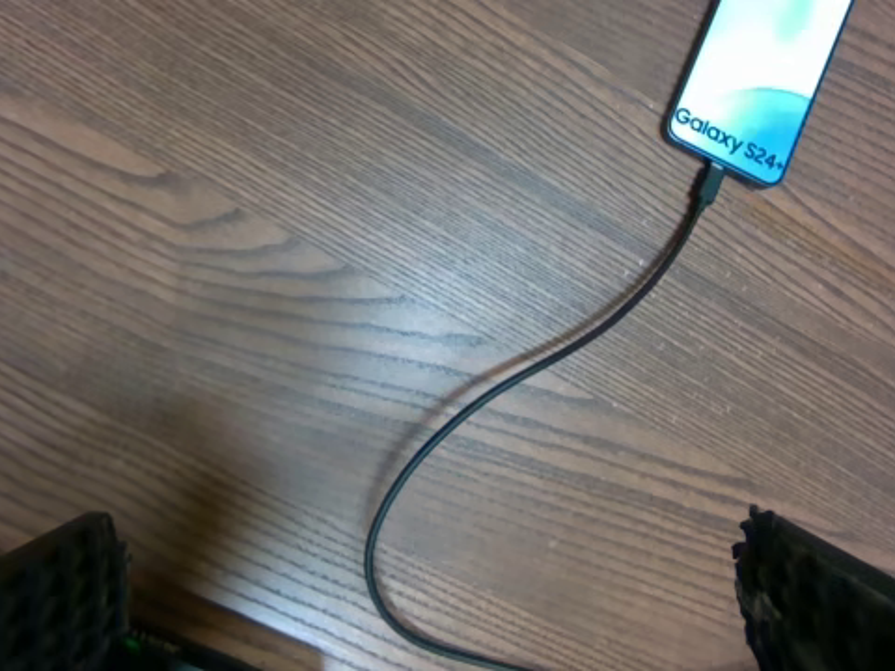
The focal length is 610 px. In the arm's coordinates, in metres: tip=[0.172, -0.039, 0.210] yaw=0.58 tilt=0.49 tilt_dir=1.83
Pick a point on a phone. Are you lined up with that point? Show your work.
Phone: pixel (759, 66)
Where the gripper would land: (341, 404)
Error right in the picture ≈ 0.229 m
Error up in the picture ≈ 0.189 m
Picture right, in the arm's axes = (cos(yaw), sin(yaw)) = (cos(0.58), sin(0.58)) = (0.836, 0.548)
Picture up, in the arm's axes = (-sin(yaw), cos(yaw)) = (-0.548, 0.836)
Move = error right × picture right + error up × picture up = 0.229 × (0.836, 0.548) + 0.189 × (-0.548, 0.836) = (0.088, 0.283) m
Goal = tip + move = (0.172, -0.039) + (0.088, 0.283) = (0.260, 0.244) m
Length of the move = √(0.088² + 0.283²) = 0.296 m
Lined up (within 0.02 m)? 0.296 ≥ 0.02, so no
